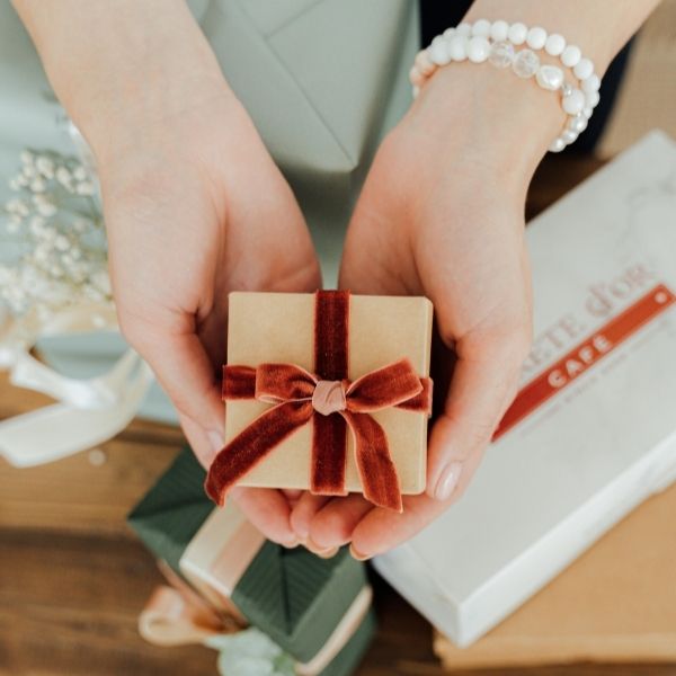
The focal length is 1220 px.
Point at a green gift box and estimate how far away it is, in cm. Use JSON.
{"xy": [257, 572], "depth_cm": 52.1}
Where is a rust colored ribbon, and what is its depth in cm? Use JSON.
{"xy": [322, 412], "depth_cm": 41.0}
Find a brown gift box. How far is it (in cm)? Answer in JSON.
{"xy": [365, 355], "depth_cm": 41.6}
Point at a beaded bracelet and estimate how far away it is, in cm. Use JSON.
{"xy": [519, 62], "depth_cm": 45.7}
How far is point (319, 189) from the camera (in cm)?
47.8
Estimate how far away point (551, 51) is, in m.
0.46
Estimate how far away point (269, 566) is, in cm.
52.2
